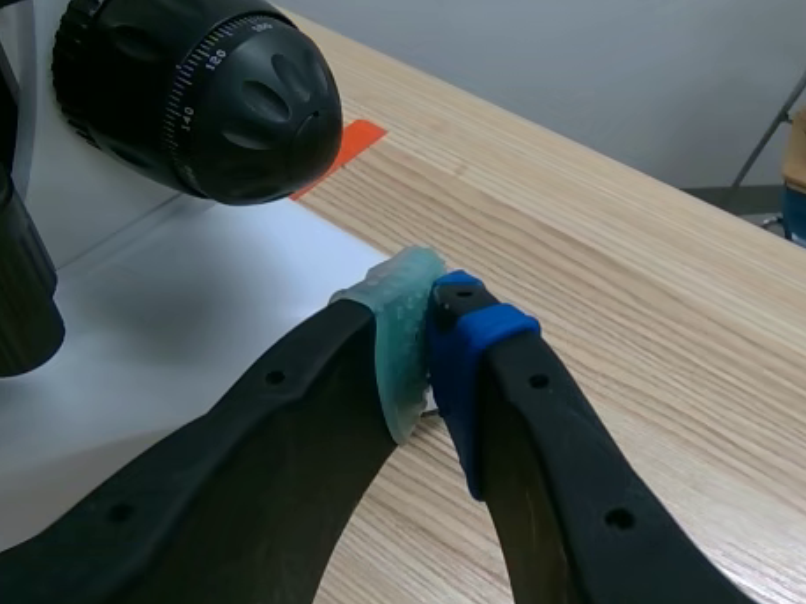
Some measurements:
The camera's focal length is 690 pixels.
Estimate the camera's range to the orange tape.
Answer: 38 centimetres
